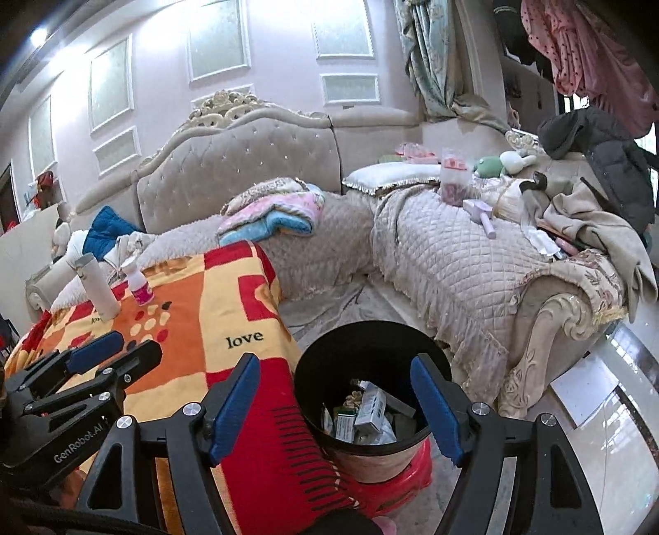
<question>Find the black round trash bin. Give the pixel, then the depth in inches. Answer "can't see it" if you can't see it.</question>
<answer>(371, 350), 15.4 inches</answer>
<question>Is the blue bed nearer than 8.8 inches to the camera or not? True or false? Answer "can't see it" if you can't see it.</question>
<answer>can't see it</answer>
